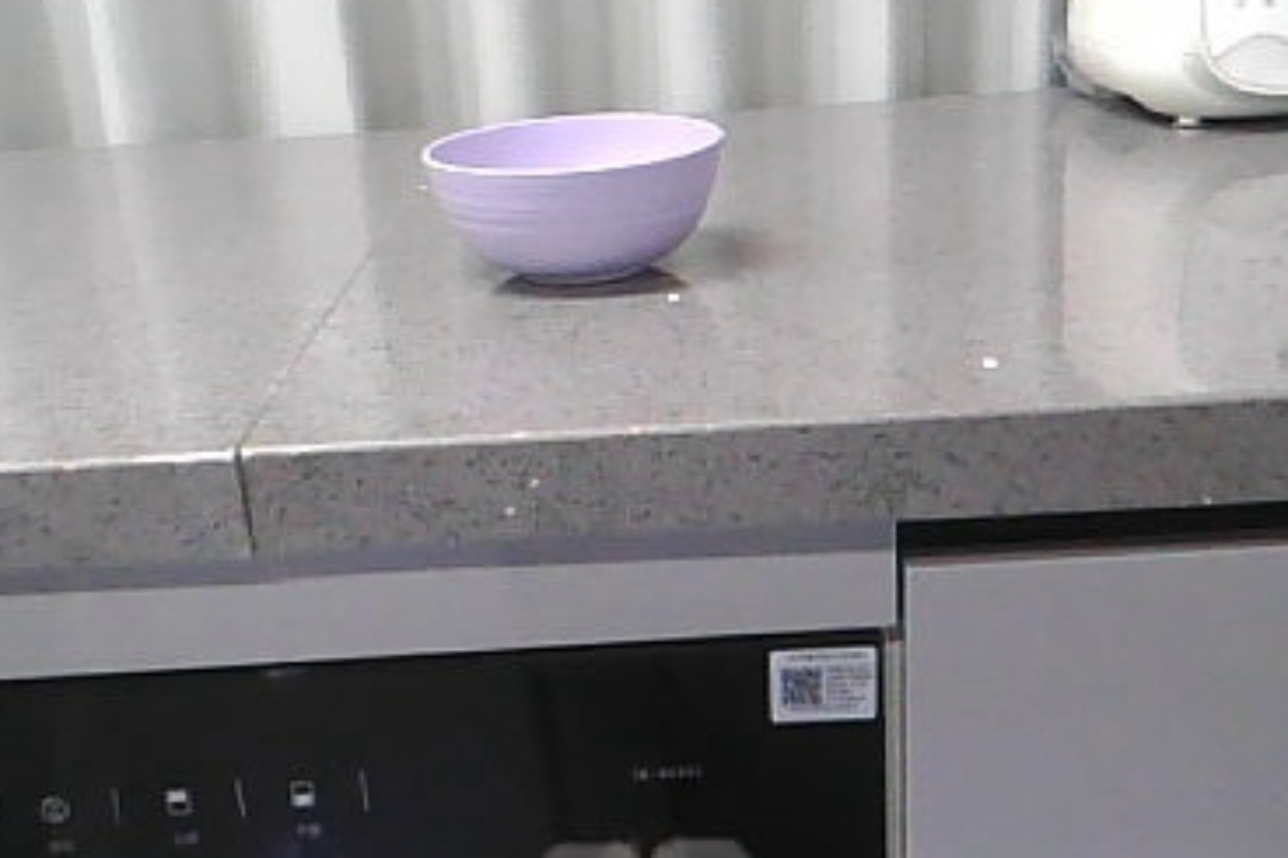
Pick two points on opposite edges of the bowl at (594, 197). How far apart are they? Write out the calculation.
Real size ≈ 11.4 cm
Endpoints: (439, 197), (708, 197)
Apparent size = 708 − 439 = 269 px
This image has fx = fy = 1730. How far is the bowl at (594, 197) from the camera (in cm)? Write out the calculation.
Distance from the camera = focal length × real size / apparent size = 1730 × 11.4 / 269 = 73.3 cm
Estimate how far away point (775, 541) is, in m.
0.600
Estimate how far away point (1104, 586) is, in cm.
62.7
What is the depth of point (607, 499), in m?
0.589
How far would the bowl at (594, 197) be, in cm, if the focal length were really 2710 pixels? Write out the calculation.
Distance from the camera = focal length × real size / apparent size = 2710 × 11.4 / 269 = 114.8 cm
